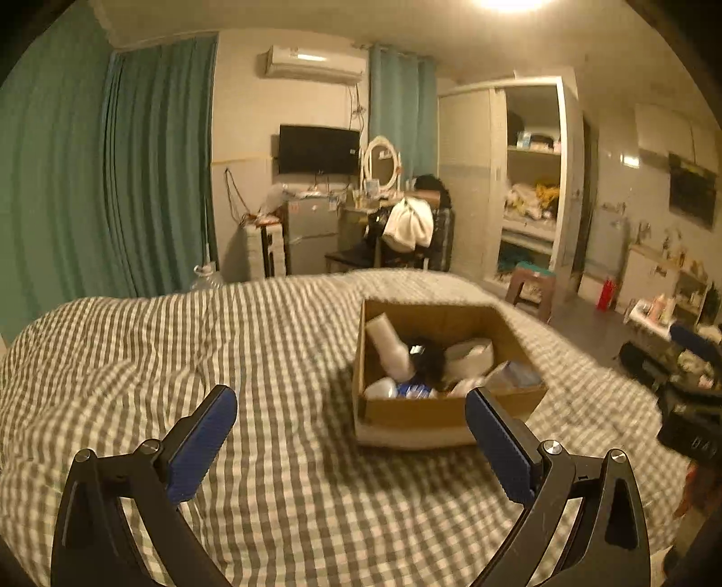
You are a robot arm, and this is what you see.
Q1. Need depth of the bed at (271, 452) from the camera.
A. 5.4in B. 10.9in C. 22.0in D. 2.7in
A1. B. 10.9in

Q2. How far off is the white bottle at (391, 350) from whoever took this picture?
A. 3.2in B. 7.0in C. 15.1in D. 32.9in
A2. C. 15.1in

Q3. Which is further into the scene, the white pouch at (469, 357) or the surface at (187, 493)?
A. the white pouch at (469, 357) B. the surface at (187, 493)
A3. A. the white pouch at (469, 357)

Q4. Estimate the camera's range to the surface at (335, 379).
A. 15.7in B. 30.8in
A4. A. 15.7in

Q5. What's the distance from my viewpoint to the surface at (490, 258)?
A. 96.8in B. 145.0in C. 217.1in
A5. A. 96.8in

